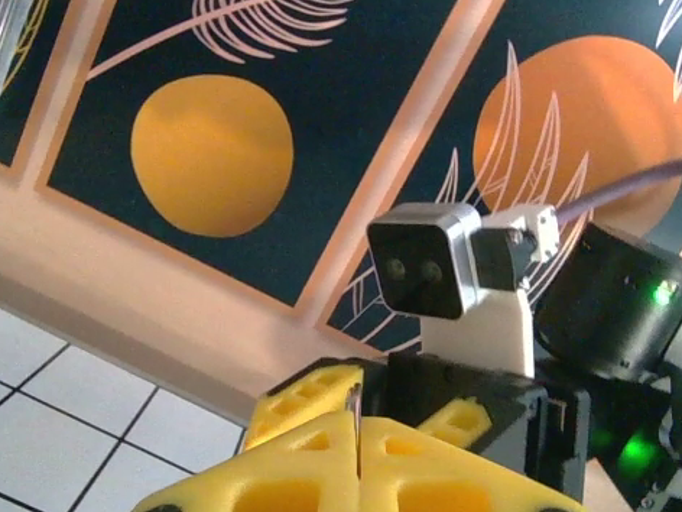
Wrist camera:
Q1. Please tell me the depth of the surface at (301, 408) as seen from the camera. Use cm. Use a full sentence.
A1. From where the picture was taken, the surface at (301, 408) is about 21 centimetres away.

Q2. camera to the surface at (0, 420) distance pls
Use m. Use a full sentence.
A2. The distance from the camera to the surface at (0, 420) is 0.47 metres.

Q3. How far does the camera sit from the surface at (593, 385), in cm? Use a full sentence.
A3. The camera is separated from the surface at (593, 385) by 27 centimetres.

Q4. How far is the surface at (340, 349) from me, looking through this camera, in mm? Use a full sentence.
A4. Looking through the camera, the surface at (340, 349) is about 676 millimetres away.

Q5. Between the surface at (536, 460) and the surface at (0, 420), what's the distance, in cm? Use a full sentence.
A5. The surface at (536, 460) and the surface at (0, 420) sit about 44 centimetres from each other.

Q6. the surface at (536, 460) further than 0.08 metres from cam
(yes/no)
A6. Yes

